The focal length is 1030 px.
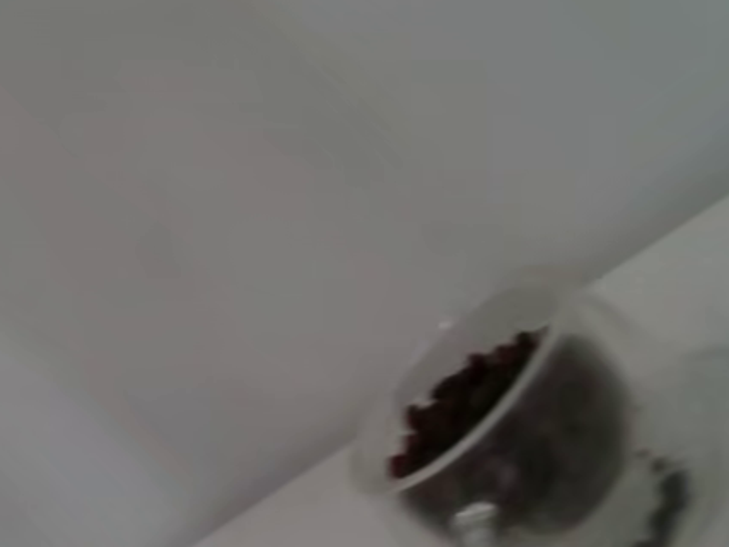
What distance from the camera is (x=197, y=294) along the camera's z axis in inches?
20.79

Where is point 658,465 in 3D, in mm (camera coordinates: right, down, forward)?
(83, 54, 300)

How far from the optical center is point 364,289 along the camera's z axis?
1.676 ft

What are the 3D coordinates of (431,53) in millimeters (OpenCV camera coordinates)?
(28, -94, 442)

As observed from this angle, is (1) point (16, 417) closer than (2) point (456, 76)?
No

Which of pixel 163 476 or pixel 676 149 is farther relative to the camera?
pixel 163 476

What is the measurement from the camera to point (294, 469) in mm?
572

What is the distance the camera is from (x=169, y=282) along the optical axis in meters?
0.53

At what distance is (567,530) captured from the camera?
0.28 meters

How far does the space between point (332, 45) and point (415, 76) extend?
39 millimetres

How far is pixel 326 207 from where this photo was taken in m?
0.49

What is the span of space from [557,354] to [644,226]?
0.667ft

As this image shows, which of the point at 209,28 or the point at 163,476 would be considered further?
the point at 163,476

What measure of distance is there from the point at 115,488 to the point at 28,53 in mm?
265

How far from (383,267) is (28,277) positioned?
19.0cm

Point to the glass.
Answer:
(559, 465)

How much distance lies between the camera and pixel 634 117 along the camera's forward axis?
0.44m

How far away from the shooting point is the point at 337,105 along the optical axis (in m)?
0.46
